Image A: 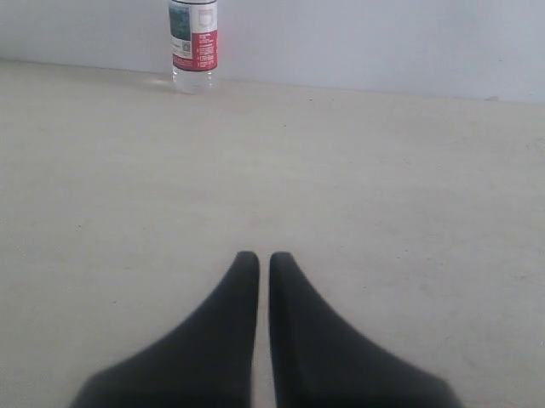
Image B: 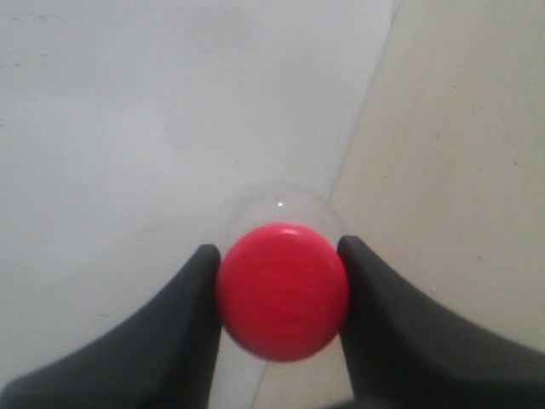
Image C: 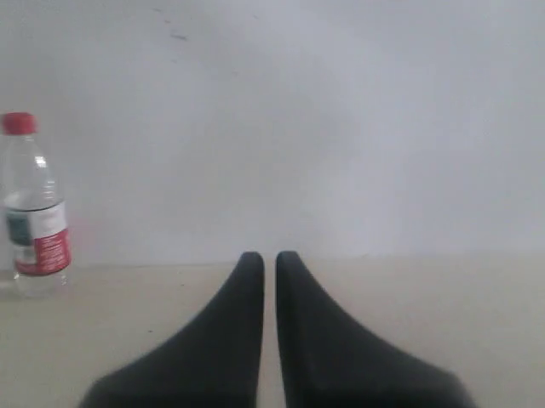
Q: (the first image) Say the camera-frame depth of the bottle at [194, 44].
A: About 57.1 cm.
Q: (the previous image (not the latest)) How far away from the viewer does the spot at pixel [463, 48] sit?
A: The depth is 35.3 cm.
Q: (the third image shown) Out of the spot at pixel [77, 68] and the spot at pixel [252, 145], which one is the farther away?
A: The spot at pixel [252, 145] is the more distant one.
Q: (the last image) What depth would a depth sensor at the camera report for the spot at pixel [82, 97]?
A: 51.3 cm from the camera.
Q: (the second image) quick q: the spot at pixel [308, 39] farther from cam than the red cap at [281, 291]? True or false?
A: true
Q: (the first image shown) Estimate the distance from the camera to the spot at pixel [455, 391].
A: Maybe 27.7 cm.
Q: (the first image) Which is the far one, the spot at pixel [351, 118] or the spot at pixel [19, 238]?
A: The spot at pixel [351, 118] is further away.
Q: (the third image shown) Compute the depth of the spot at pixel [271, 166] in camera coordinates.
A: Somewhere near 60.6 cm.
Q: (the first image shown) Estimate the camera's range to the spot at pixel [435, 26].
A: Estimated at 61.8 cm.
